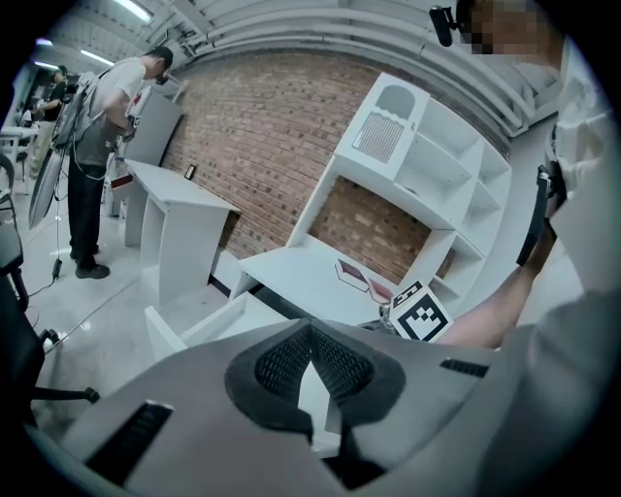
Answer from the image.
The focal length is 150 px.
Query: Which sits closer to the camera, the spot at pixel (274,149) or the spot at pixel (223,277), in this frame?
A. the spot at pixel (223,277) B. the spot at pixel (274,149)
Result: B
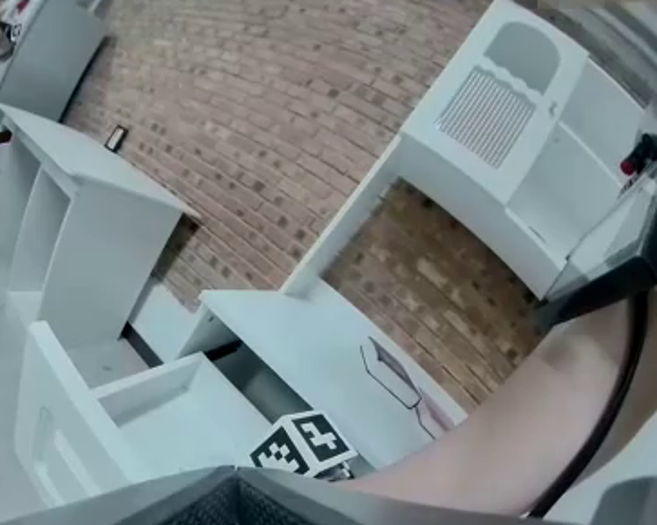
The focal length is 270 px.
Query: Which sits closer to the camera, the spot at pixel (402,158) or the spot at pixel (312,178), in this frame?
A. the spot at pixel (402,158) B. the spot at pixel (312,178)
Result: A
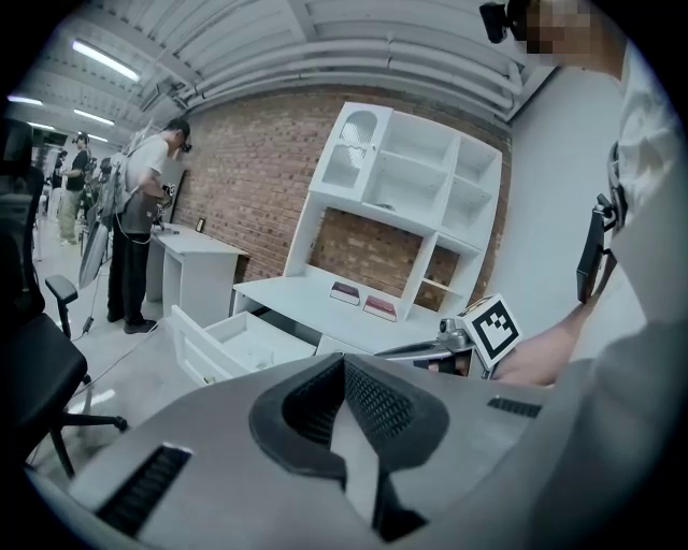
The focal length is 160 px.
Query: Which sits closer to the camera, the spot at pixel (214,378) or the spot at pixel (359,183), in this frame?
A. the spot at pixel (214,378) B. the spot at pixel (359,183)
Result: A
